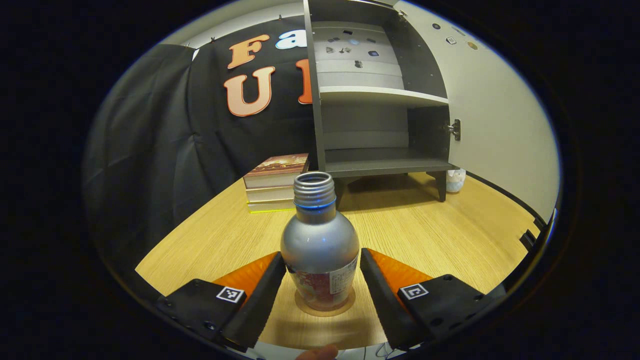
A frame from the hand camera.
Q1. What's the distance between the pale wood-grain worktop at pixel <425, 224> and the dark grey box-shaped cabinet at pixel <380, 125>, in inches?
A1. 18 inches

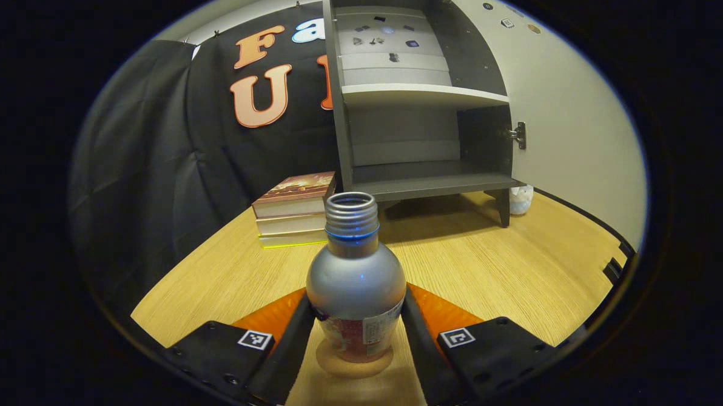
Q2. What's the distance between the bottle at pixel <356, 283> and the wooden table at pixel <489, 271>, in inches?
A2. 12 inches

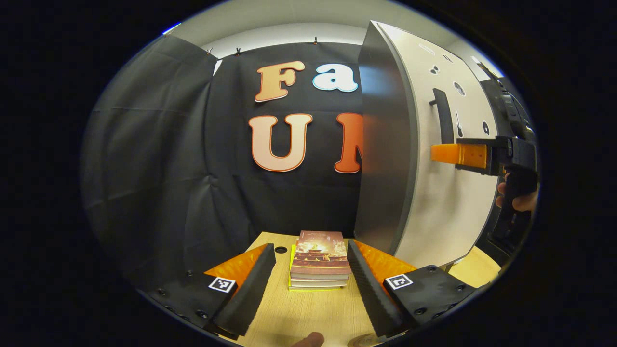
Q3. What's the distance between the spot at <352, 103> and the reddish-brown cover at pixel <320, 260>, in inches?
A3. 31 inches

